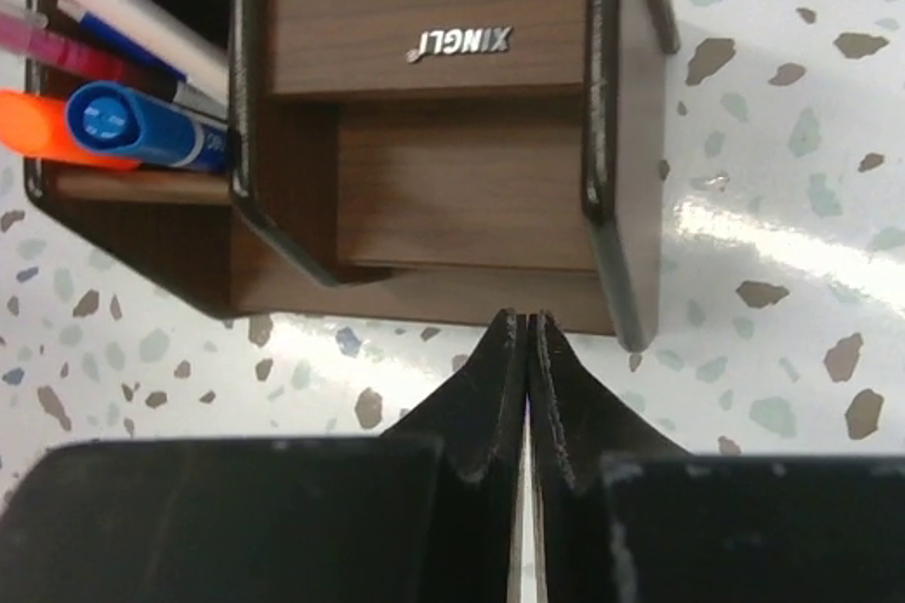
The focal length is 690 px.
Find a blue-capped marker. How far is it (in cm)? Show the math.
Location: (112, 119)
Opposite edges: (141, 159), (153, 100)
Size in the image = √((153 - 141)² + (159 - 100)²) = 60 px
Physical size ≈ 1.3 cm
Depth = focal length × physical size / size in the image = 690 × 1.3 / 60 = 14.9 cm
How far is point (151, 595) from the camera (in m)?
0.030
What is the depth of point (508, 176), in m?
0.216
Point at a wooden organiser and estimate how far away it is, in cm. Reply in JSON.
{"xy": [459, 188], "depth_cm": 22.0}
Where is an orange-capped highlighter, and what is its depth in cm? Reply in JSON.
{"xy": [23, 120], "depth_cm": 18.4}
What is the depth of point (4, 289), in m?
0.385
